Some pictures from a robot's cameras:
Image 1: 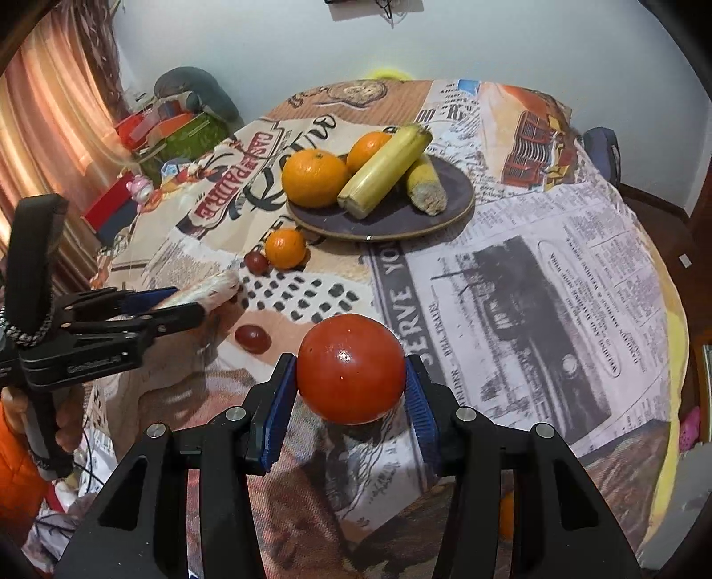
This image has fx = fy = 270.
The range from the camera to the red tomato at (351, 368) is 10.2 cm.
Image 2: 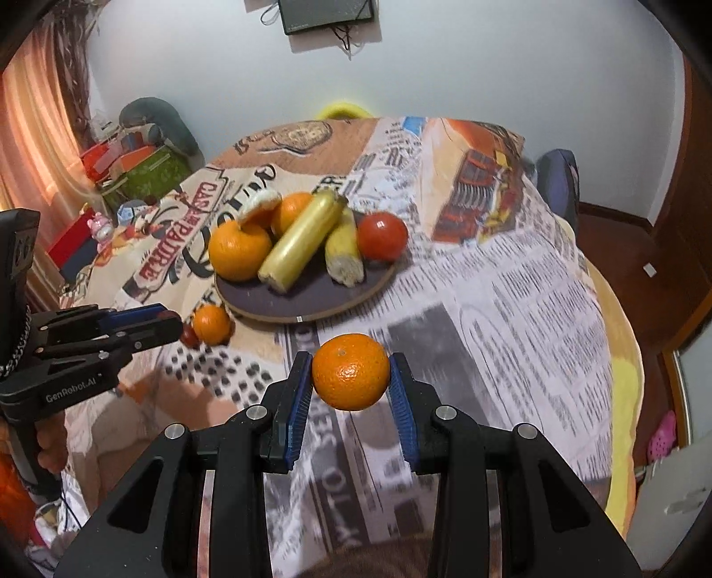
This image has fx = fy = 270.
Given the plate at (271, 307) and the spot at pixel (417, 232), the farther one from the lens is the spot at pixel (417, 232).
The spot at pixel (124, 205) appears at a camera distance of 56.5 cm.
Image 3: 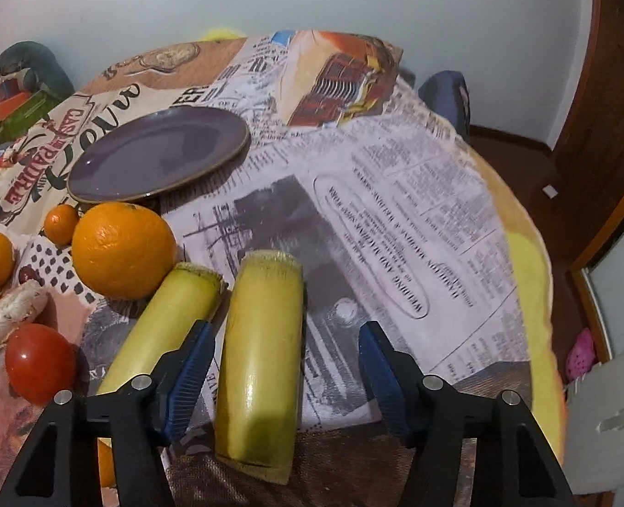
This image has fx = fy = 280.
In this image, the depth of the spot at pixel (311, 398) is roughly 12.9 cm.
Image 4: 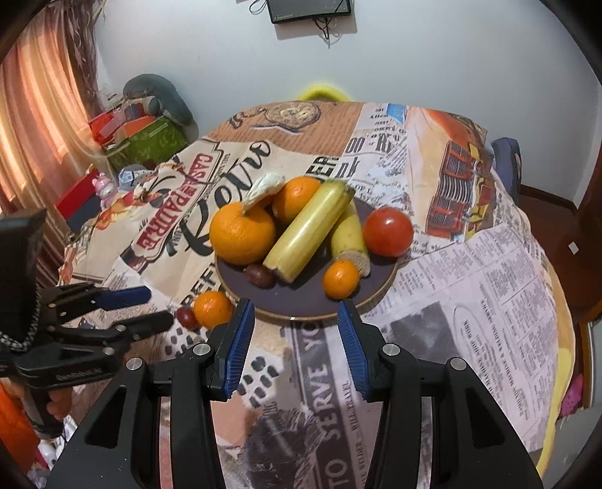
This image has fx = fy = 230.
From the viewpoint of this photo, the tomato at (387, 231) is 19.6 cm away.
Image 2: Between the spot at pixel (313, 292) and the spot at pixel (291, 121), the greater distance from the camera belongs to the spot at pixel (291, 121).
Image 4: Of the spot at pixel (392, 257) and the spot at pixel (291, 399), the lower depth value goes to the spot at pixel (291, 399).
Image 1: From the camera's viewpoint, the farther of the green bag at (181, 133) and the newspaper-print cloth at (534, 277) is the green bag.
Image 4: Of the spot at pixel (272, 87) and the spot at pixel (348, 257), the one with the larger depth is the spot at pixel (272, 87).
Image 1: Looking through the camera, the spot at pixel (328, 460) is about 13.5 cm away.
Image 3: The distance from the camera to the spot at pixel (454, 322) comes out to 15.0 cm.
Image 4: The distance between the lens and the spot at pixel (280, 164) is 39.6 cm.
